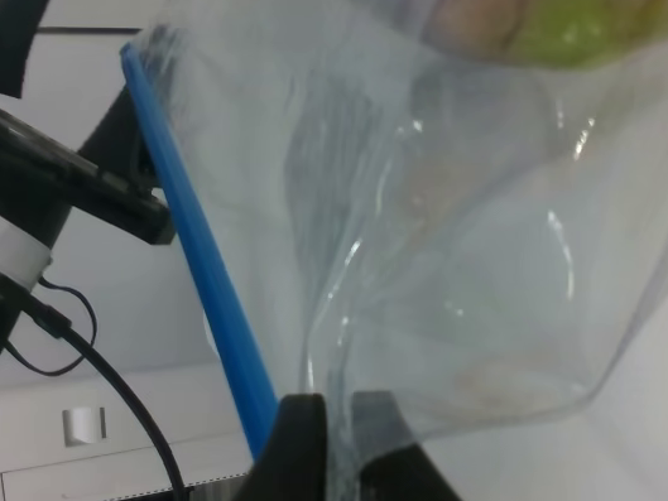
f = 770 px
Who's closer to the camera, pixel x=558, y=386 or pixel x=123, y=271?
pixel x=558, y=386
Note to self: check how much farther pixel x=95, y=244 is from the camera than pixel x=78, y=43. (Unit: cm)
approximately 14.6 cm
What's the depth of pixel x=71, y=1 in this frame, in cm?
approximately 54.7 cm
